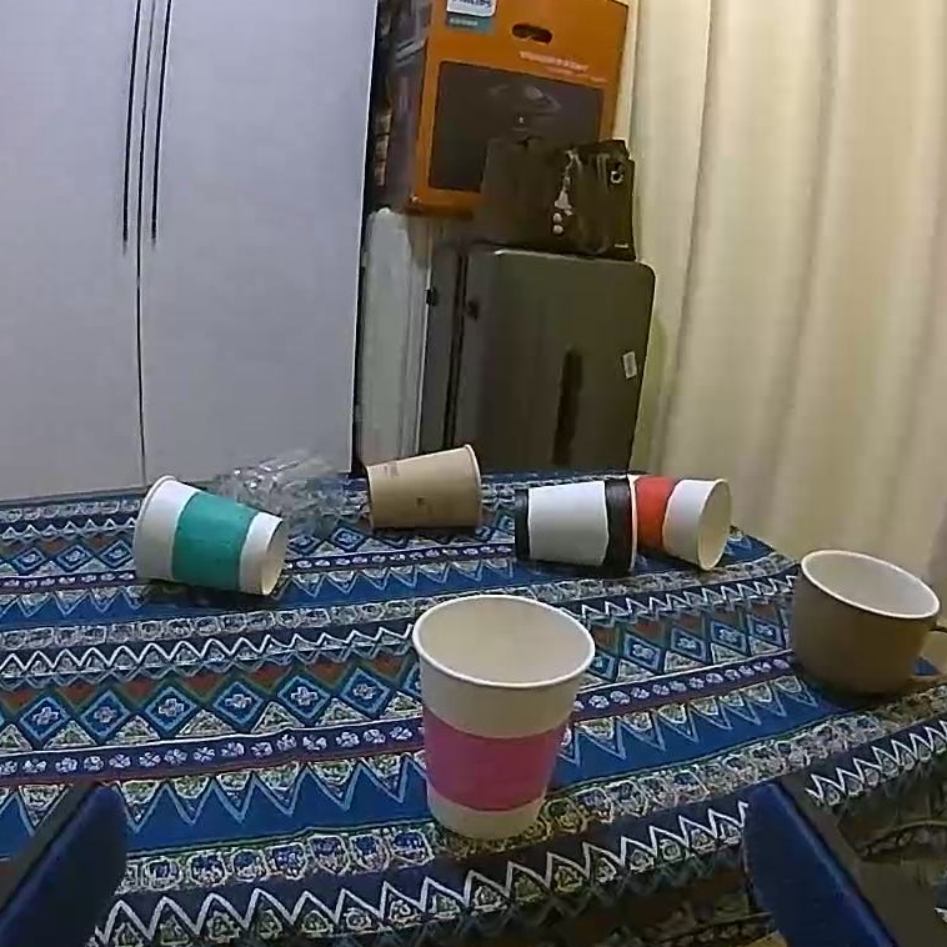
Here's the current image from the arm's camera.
[request] If the picture were mirrored top-to-bottom, would the pink-banded paper cup at (480, 776) then sit nearer the top edge than the brown cup at (437, 489)?
A) no
B) yes
[reply] B
[request] If the picture were rotated 90 degrees to the left, would the tan mug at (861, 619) sit above or below the brown cup at (437, 489)?
A) below
B) above
[reply] B
[request] Is the tan mug neither right of the centre nor in the exact middle of the photo?
A) yes
B) no
[reply] B
[request] When the pink-banded paper cup at (480, 776) is spotted before the teal-banded cup at (201, 540) during a straight side-to-side glance across the photo, toward which side, left or right, is the glance moving?
A) left
B) right
[reply] A
[request] Counting pixel rows from the top of the image, which of the pink-banded paper cup at (480, 776) or the teal-banded cup at (201, 540) has the higher row index?
A) the teal-banded cup
B) the pink-banded paper cup
[reply] B
[request] Counting the brown cup at (437, 489) and the teal-banded cup at (201, 540), how many lie further left in the image than the teal-banded cup at (201, 540): none or one?
A) one
B) none
[reply] B
